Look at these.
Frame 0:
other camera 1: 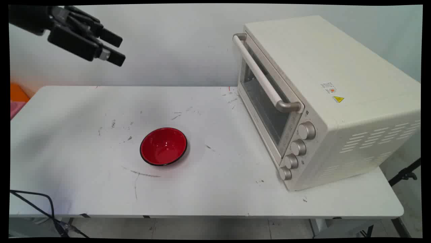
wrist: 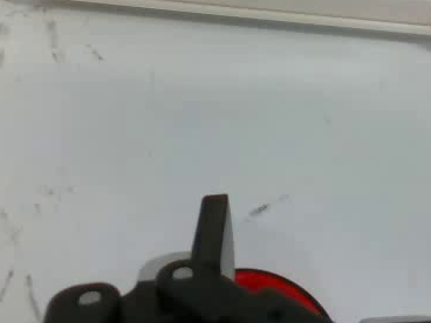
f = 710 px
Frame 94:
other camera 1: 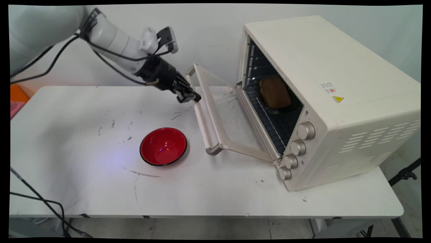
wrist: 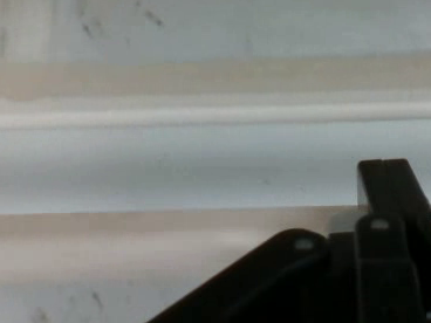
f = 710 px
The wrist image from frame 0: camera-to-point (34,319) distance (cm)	61.2
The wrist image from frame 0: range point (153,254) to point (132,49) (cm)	22.2
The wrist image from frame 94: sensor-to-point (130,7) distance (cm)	45.8
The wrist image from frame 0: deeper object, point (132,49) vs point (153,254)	point (132,49)
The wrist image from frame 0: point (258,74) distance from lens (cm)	72.0
